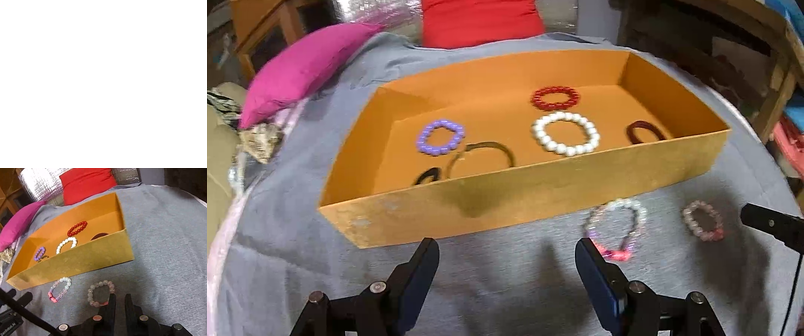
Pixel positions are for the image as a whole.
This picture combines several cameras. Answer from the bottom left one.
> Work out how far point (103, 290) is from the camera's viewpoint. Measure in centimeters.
About 16.1 cm.
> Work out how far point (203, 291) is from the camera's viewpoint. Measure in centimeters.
About 9.6 cm.
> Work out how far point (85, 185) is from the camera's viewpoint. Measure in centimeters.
About 67.2 cm.
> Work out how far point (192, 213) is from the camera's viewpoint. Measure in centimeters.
About 20.3 cm.
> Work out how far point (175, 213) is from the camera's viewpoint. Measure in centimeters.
About 22.0 cm.
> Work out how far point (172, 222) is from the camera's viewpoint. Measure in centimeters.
About 20.3 cm.
